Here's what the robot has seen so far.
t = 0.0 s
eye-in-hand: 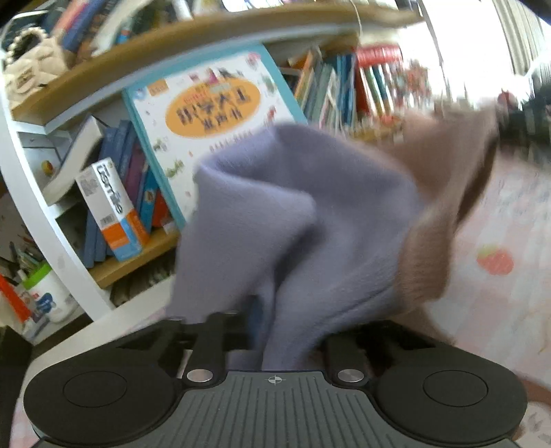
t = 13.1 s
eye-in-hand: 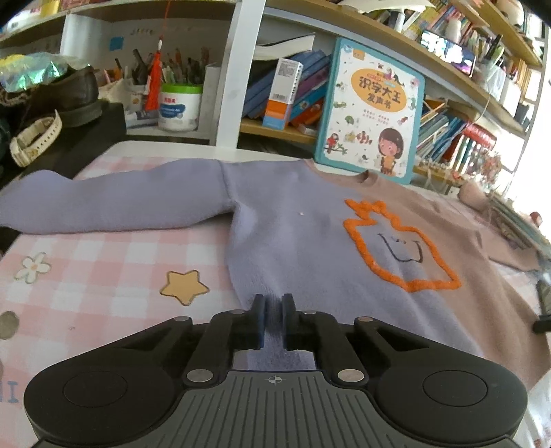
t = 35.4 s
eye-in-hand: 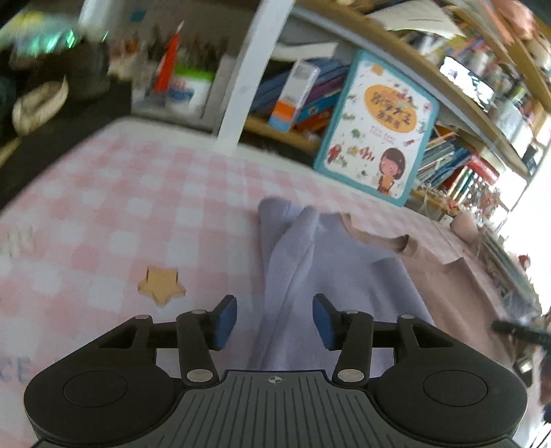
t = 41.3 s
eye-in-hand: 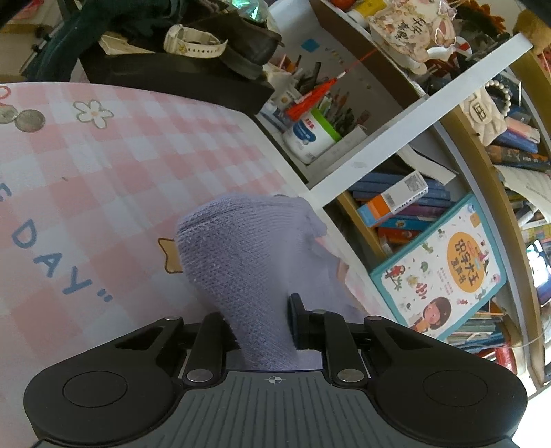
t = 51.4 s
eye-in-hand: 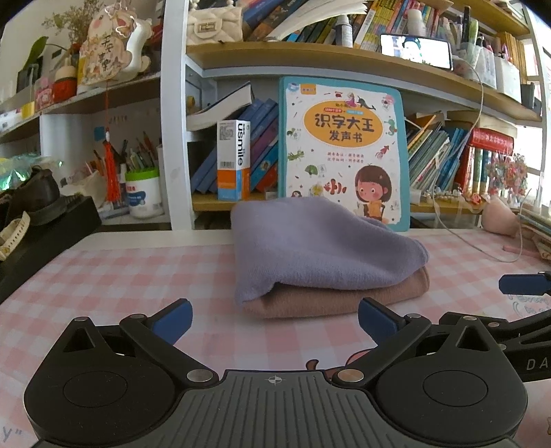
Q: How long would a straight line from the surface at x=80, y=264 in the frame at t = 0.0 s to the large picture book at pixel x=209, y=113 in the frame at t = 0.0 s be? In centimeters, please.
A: 28
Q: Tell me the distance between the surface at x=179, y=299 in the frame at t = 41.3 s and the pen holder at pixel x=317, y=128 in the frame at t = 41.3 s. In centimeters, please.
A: 45
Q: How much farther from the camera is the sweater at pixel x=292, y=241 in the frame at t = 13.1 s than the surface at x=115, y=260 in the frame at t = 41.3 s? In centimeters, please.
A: 12
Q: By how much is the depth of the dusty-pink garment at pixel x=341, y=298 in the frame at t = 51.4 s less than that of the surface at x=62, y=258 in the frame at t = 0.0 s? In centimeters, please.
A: 4
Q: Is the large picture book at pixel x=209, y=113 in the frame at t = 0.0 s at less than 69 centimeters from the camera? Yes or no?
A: yes
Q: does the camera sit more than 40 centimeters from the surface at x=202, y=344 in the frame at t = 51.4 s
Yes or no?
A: no
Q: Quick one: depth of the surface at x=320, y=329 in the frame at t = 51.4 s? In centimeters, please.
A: 21
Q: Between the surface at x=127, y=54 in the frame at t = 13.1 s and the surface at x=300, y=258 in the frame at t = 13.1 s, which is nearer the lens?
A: surface at x=300, y=258 in the frame at t = 13.1 s
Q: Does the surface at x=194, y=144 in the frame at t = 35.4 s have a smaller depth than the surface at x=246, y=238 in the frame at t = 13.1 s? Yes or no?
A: no
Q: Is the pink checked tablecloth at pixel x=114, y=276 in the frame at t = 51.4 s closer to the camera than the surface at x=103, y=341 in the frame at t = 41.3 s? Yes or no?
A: no
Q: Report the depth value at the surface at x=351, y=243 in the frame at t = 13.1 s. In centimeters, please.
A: 26
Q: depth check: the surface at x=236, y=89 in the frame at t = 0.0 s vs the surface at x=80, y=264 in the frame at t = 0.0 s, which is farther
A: surface at x=236, y=89 in the frame at t = 0.0 s
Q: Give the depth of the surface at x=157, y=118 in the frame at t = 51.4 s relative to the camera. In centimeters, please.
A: 63
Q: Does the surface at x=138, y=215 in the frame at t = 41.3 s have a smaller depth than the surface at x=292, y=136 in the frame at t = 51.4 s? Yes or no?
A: yes
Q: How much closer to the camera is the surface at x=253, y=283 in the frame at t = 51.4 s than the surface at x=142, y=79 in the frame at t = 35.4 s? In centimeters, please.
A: 26
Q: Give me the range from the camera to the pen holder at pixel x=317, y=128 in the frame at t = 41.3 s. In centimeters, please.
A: 48
